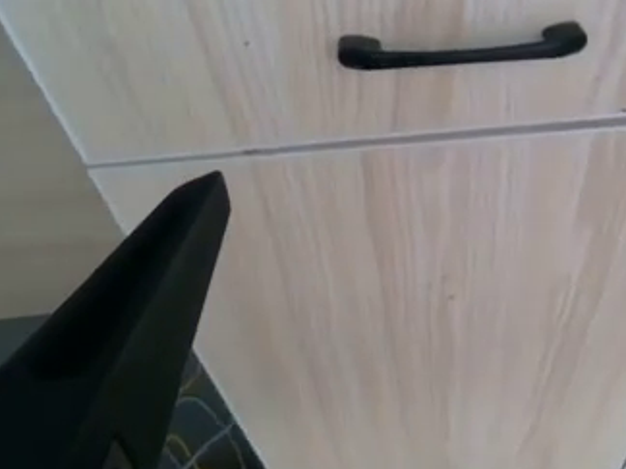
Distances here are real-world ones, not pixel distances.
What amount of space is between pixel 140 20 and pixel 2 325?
1111 millimetres

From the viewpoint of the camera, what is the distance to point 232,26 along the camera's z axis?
1.079 feet

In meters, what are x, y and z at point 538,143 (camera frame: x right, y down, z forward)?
(0.150, -0.061, 0.402)

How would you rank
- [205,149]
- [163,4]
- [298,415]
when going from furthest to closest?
[298,415], [205,149], [163,4]

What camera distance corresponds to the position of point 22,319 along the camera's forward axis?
1287mm

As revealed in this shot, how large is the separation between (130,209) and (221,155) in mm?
81

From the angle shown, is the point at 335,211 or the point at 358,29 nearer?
the point at 358,29

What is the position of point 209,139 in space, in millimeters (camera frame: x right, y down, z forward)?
(-59, -57, 392)

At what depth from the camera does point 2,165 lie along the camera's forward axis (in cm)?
101.0

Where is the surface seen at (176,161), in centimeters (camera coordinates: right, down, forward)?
(-8.1, -4.6, 40.7)

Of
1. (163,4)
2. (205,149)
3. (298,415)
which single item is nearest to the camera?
(163,4)

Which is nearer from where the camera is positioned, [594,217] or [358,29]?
[358,29]

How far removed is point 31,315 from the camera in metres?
1.31

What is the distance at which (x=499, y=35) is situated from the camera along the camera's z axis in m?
0.33

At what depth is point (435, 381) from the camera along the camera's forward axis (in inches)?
24.34

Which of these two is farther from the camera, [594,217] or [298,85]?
[594,217]

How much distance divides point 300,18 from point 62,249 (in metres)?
0.94

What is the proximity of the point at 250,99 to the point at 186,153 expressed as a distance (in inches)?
2.31

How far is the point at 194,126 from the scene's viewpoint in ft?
1.26

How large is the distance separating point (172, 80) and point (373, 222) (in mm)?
176

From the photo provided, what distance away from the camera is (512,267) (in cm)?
49.5

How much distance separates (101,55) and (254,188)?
12.6 centimetres

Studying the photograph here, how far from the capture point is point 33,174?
102.2cm
